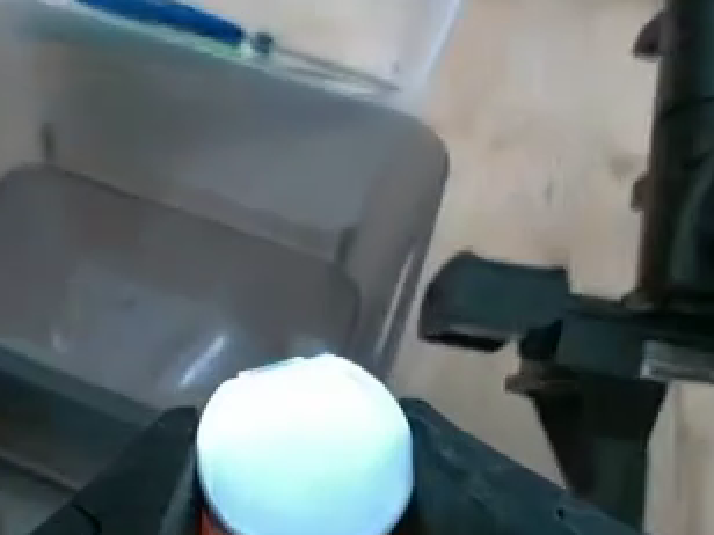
Question: How far is it from the spot at 281,163 over to the spot at 82,357 (meters)?
Answer: 0.112 meters.

Question: How far is it from the spot at 318,346 over to the spot at 19,179 (meters)?
Answer: 0.157 meters.

Question: How far is it from the spot at 506,165 over to the spot at 622,401 (meters)?
Answer: 0.206 meters.

Question: From where this photo was taken, how far away is the spot at 82,357 (meters)?
Answer: 0.276 meters.

Question: Please tell me the depth of the spot at 19,179 as seen from the camera. Use meters.
Answer: 0.325 meters.

Question: Give me the range from the camera to the spot at 281,163. Use meters.
Answer: 0.309 meters.

Question: Tell me which of the spot at 318,346 and the spot at 622,401 sits nearer to the lens.
Answer: The spot at 622,401.

Question: Give me the range from the camera to the spot at 506,165. Use meters.
Answer: 0.409 meters.

